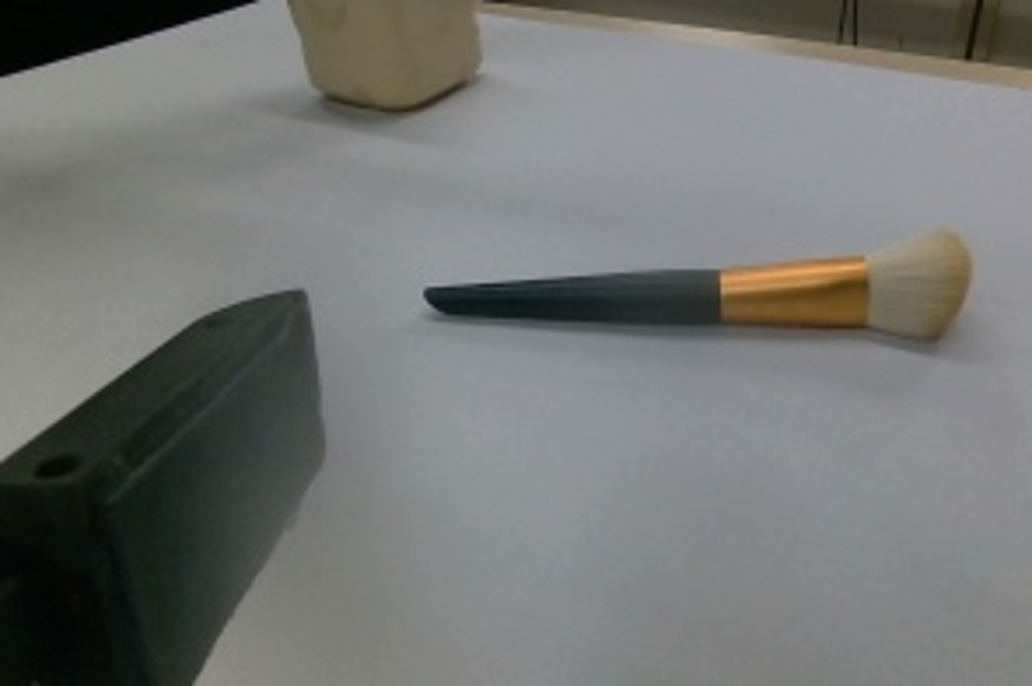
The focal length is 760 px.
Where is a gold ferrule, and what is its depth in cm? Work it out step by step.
Pixel: (813, 292)
Opposite edges: (722, 292), (869, 292)
Size in the image = 869 − 722 = 147 px
True size ≈ 4.5 cm
Depth = focal length × true size ÷ size in the image = 760 × 4.5 ÷ 147 = 23.3 cm
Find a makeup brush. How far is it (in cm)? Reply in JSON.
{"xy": [893, 292], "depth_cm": 23.2}
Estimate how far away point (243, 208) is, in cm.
33.0
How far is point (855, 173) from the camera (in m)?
0.334
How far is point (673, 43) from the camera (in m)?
0.501
